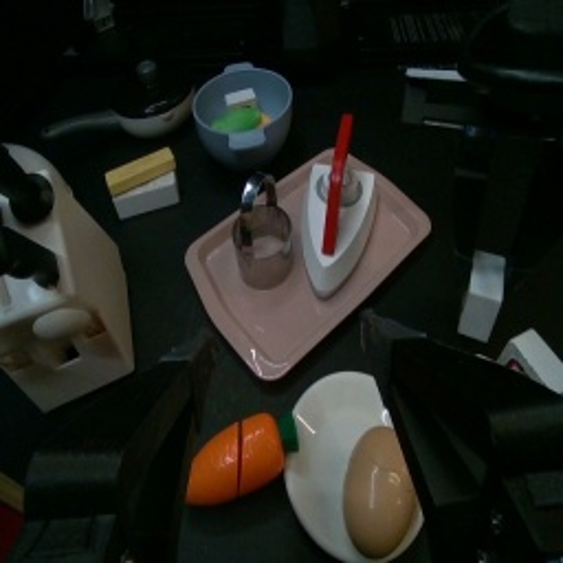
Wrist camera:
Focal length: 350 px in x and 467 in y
From this vantage point, how far off is the spot at pixel <86, 524>?
a. 4 centimeters
b. 7 centimeters
b
Checking: how far is the spot at pixel <86, 524> from the spot at pixel <383, 544>?
a. 22 centimeters
b. 43 centimeters
a
If I'm looking through this camera, how far away is the spot at pixel <447, 533>?
a. 10 centimeters
b. 22 centimeters
c. 103 centimeters
d. 47 centimeters
a
